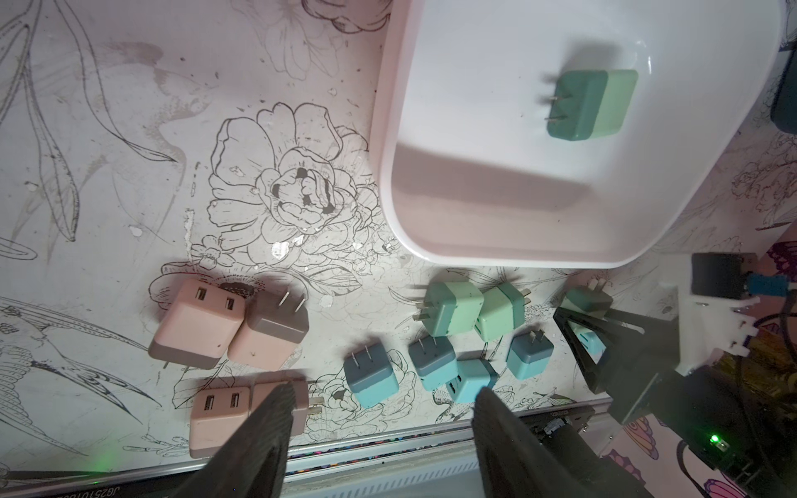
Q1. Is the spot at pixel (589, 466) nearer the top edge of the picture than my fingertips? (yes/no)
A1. No.

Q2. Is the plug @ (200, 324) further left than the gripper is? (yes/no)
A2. Yes

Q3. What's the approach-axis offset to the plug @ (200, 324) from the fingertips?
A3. 2.8 inches in the pointing direction.

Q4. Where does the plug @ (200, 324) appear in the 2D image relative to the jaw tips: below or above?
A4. In the 2D image, the plug @ (200, 324) is above the jaw tips.

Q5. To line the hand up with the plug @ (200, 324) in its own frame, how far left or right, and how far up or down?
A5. It's 4.5 inches left and 1.2 inches down in the gripper's frame.

